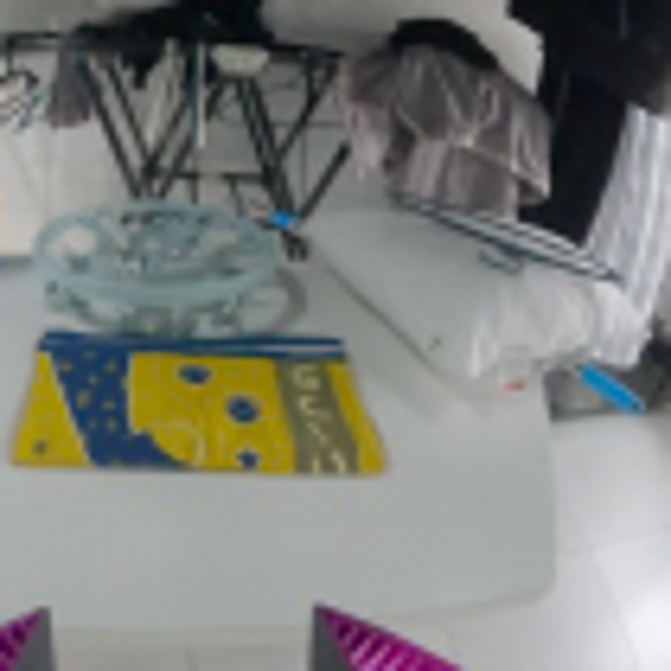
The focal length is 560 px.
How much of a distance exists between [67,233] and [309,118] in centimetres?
110.8

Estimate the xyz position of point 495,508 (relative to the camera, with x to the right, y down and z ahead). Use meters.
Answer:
(0.161, 0.157, 0.507)

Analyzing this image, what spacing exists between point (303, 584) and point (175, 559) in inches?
3.84

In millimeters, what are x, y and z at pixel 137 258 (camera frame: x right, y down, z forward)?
(-252, -105, 694)

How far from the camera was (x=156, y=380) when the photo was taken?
1.761ft

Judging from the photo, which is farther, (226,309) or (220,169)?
(220,169)

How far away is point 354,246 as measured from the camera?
2.421 feet

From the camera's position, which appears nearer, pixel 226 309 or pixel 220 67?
pixel 226 309

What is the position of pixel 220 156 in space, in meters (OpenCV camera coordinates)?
(-0.347, -0.592, 1.746)

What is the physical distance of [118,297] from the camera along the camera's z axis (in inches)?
22.43

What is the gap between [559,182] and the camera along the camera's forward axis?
1477 millimetres

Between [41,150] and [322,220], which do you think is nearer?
[322,220]

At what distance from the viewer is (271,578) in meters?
0.384

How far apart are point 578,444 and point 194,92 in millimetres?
1808

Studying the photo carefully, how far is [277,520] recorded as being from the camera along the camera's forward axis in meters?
0.433

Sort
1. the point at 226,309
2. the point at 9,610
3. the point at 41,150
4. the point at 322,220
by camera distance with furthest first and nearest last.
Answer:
the point at 41,150
the point at 322,220
the point at 226,309
the point at 9,610

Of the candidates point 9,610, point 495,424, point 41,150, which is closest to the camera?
point 9,610

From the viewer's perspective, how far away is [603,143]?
137.2 cm

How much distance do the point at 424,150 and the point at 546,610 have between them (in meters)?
1.217

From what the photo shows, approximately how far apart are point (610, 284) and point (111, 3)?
131.6 cm

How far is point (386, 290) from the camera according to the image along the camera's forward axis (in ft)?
2.251

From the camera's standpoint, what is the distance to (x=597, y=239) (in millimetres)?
1540

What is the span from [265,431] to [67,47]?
109.0 centimetres
